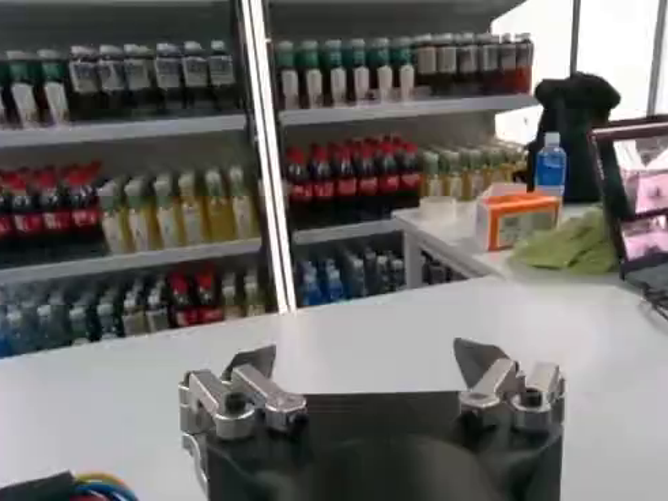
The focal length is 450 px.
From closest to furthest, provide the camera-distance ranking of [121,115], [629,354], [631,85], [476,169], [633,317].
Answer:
[629,354] → [633,317] → [121,115] → [476,169] → [631,85]

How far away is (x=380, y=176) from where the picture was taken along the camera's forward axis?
56.37 inches

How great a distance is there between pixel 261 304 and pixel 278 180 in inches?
16.66

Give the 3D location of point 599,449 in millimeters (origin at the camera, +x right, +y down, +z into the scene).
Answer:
(214, 160, 346)

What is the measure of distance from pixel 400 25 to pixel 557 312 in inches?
55.36

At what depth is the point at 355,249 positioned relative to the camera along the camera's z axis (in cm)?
161.4

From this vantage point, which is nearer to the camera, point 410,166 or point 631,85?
point 410,166

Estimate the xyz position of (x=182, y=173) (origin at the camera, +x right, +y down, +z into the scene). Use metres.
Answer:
(-0.459, -0.234, 1.403)

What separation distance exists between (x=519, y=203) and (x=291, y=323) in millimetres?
508

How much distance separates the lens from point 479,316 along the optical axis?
1.945 ft

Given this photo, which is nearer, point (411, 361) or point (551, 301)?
point (411, 361)

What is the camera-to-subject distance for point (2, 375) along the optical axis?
55.0 cm

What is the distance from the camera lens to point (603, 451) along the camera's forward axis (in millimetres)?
344

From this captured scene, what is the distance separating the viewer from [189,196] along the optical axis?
133.0cm

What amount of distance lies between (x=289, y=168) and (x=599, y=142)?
35.10 inches

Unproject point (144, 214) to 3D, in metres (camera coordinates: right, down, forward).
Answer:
(-0.541, -0.103, 1.322)

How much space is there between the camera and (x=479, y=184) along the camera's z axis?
149.9 cm

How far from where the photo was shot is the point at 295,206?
4.597 ft

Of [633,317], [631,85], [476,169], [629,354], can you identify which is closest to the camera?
[629,354]

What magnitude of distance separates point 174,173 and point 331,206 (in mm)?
493

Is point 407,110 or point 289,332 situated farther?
point 407,110

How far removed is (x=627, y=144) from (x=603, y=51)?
6.160ft

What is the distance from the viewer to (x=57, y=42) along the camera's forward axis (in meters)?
1.472
